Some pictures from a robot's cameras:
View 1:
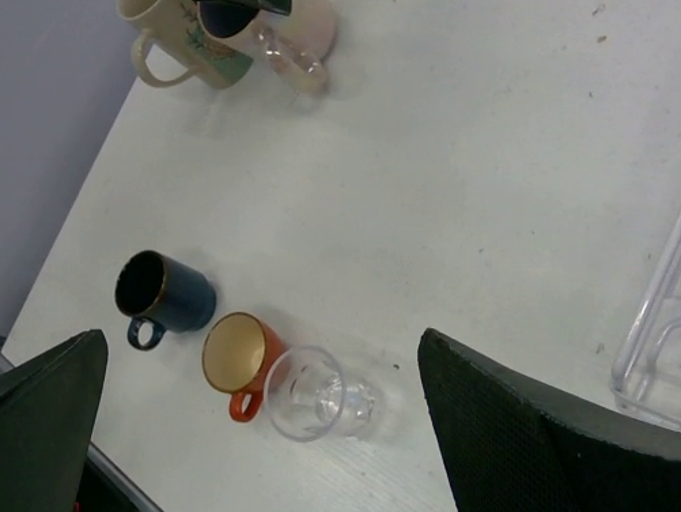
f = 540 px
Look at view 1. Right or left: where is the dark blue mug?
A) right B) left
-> B) left
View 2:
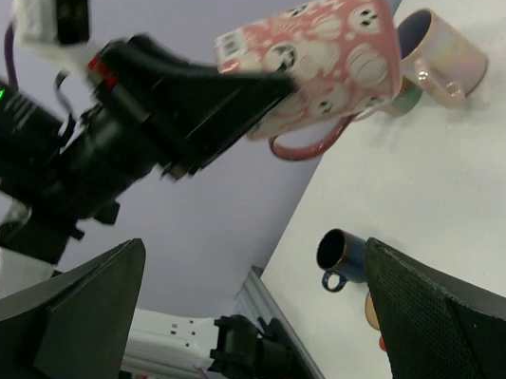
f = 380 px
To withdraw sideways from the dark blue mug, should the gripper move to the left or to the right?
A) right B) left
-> B) left
